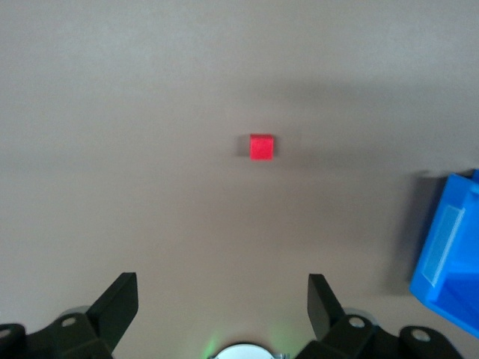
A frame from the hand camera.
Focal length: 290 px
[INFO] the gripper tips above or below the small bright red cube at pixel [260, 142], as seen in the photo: below
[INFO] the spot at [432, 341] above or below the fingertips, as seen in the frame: below
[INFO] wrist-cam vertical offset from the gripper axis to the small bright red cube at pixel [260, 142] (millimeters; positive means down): -99
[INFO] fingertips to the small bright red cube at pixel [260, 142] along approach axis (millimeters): 291
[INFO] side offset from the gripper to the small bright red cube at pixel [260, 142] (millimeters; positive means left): -38
